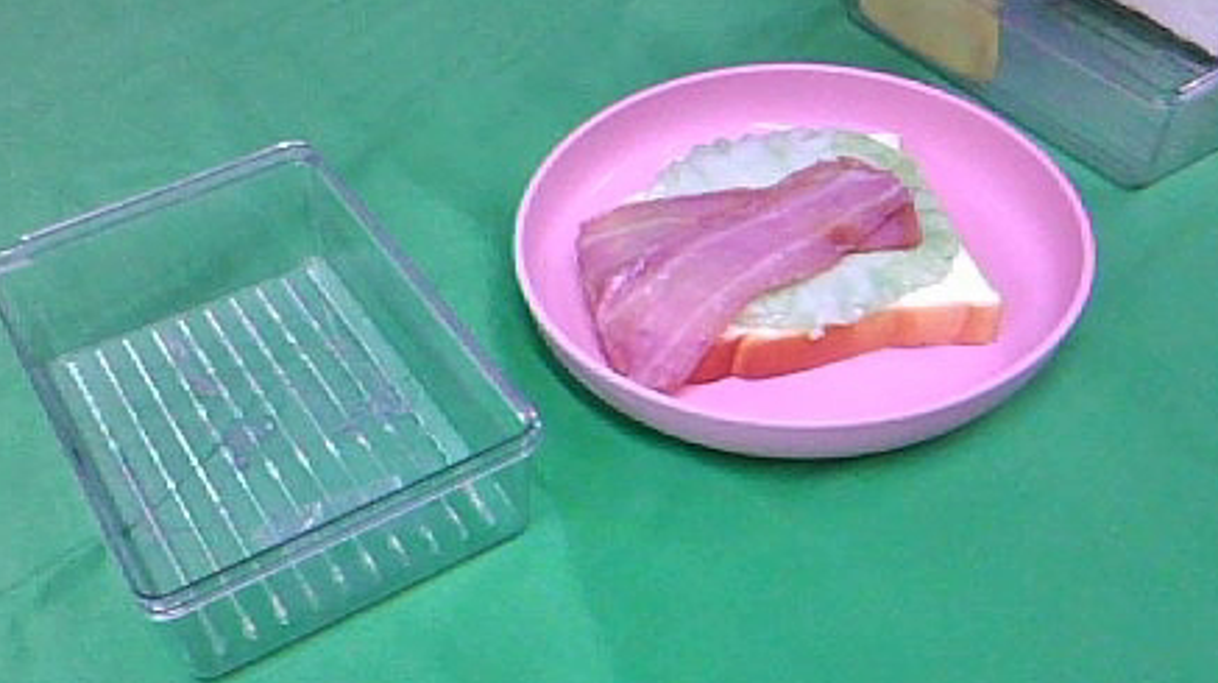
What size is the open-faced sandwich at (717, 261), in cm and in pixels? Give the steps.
Actual size ≈ 13.9 cm
Edge pixels: (582, 283), (951, 225)
Apparent size = √((951 − 582)² + (283 − 225)²) = 374 px
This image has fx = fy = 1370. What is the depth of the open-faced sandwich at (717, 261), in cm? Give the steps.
Distance from the camera = focal length × actual size / apparent size = 1370 × 13.9 / 374 = 50.9 cm
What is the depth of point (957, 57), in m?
0.611
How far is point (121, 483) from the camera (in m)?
0.488
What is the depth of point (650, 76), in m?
0.637
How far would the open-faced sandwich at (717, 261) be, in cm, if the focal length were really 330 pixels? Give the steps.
Distance from the camera = focal length × actual size / apparent size = 330 × 13.9 / 374 = 12.3 cm
